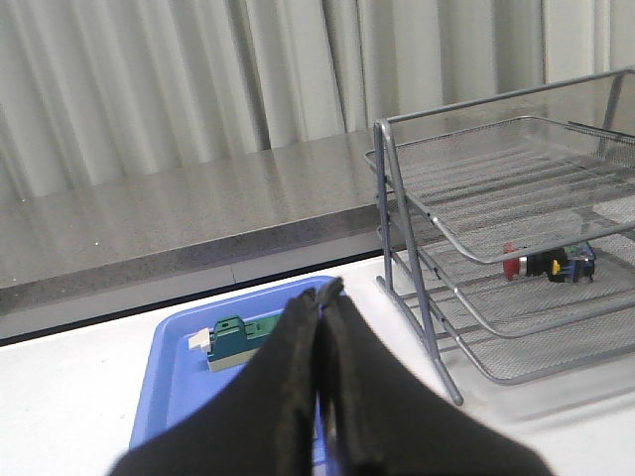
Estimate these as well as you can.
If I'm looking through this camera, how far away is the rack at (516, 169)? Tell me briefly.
24.5 inches or so.
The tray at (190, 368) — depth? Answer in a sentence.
The camera is 23.9 inches from the tray at (190, 368).
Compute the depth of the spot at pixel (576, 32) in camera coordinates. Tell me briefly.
51.5 inches or so.
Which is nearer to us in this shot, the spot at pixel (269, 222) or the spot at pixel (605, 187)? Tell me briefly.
the spot at pixel (605, 187)
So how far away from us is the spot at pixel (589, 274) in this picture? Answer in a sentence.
Its depth is about 17.8 inches.
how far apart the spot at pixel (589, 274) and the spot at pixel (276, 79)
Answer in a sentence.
It comes to 39.0 inches.
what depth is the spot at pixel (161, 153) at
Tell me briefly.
Estimated at 50.5 inches.
